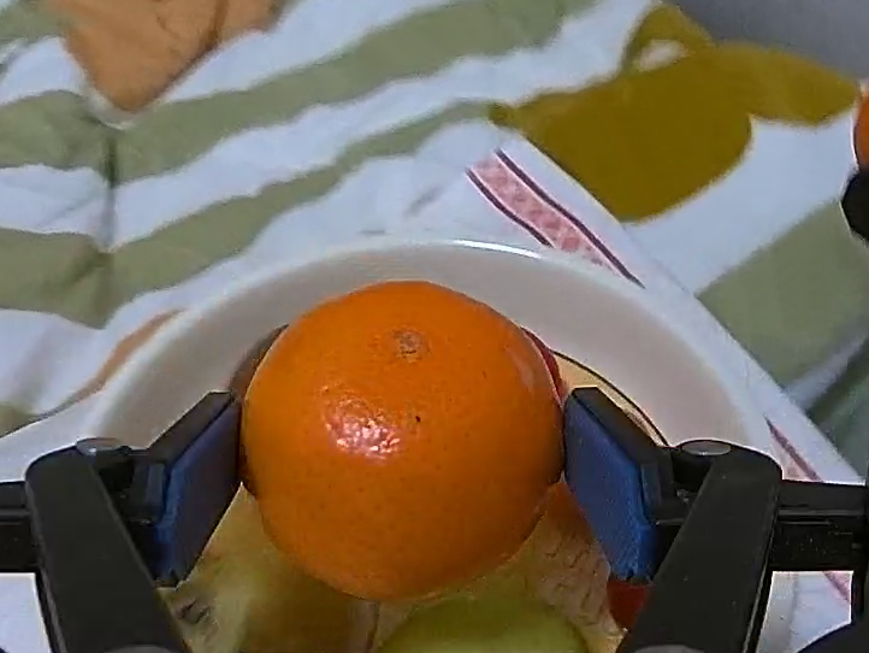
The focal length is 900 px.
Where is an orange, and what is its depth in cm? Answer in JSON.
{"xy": [401, 418], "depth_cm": 13.1}
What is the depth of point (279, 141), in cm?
69.0
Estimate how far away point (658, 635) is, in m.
0.068
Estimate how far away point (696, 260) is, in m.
0.461
